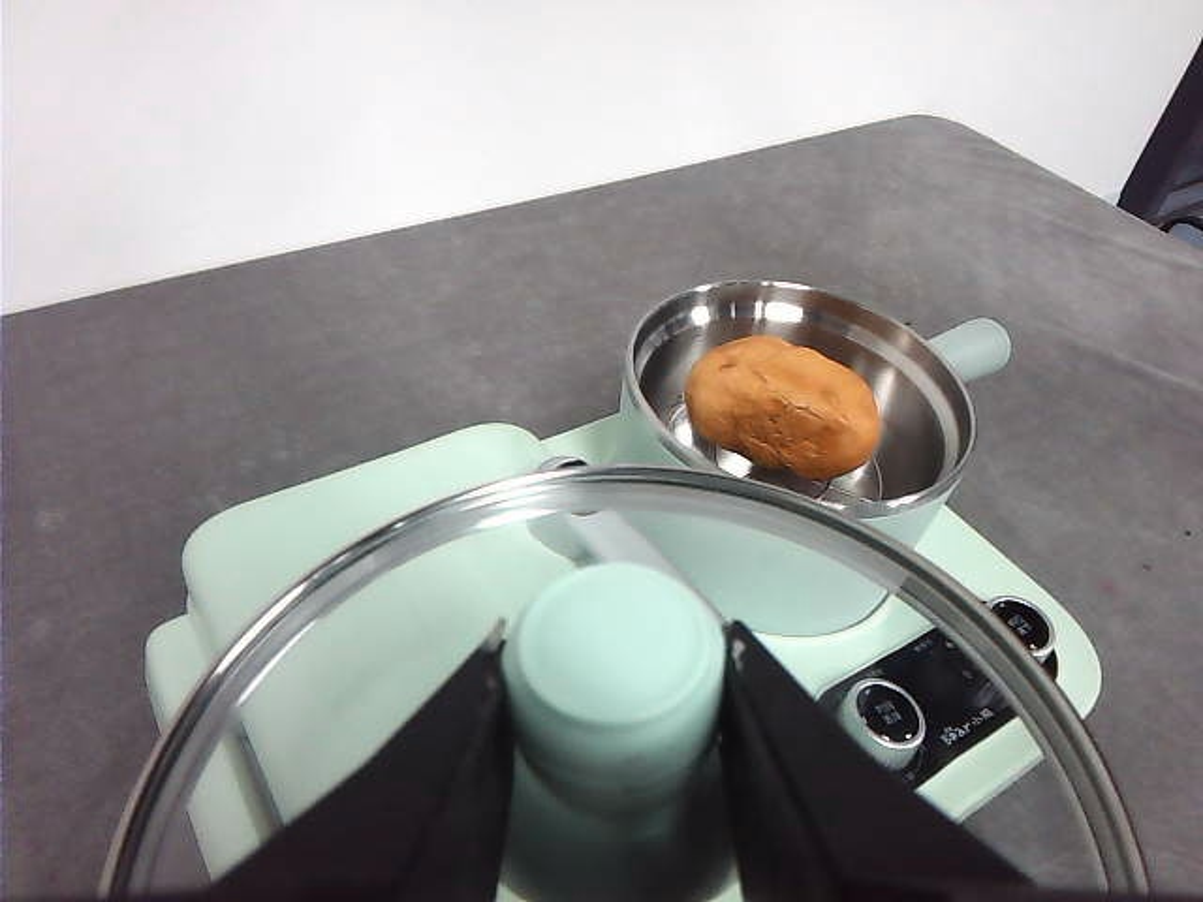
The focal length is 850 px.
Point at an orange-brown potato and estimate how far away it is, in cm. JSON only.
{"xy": [784, 406], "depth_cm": 38.3}
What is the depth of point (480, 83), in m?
0.663
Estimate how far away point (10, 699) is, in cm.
38.3
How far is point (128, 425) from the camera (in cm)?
51.2
